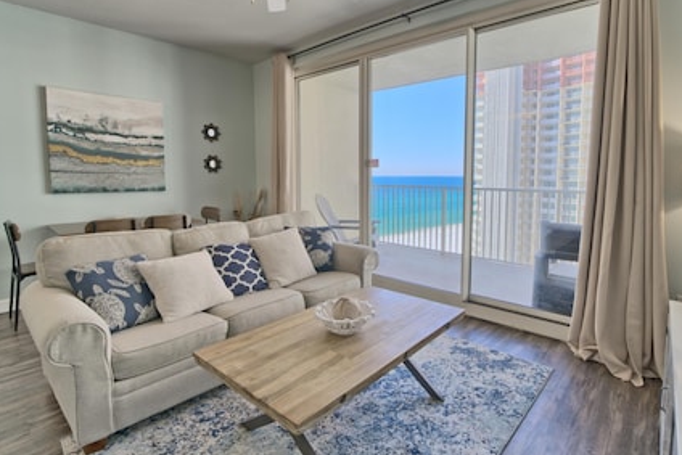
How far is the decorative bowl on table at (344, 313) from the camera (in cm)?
174.2
